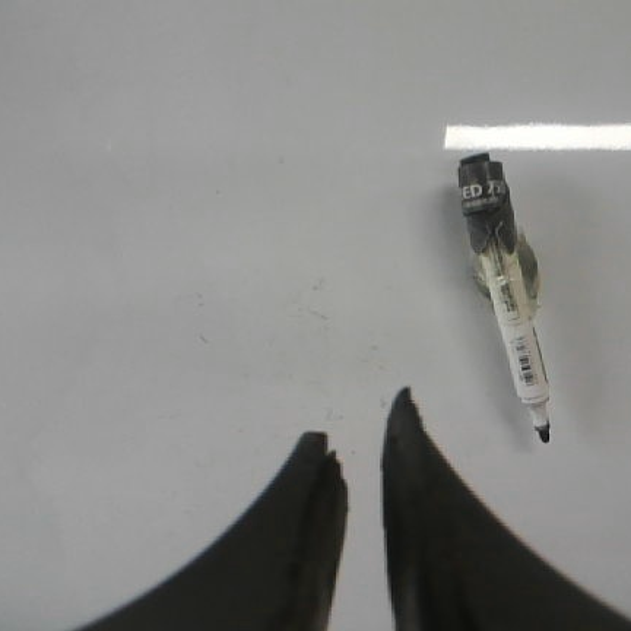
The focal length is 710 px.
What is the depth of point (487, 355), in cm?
34.4
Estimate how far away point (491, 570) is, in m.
0.077
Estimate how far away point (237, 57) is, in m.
0.319
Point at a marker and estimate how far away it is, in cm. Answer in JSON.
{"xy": [506, 263], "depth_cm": 30.5}
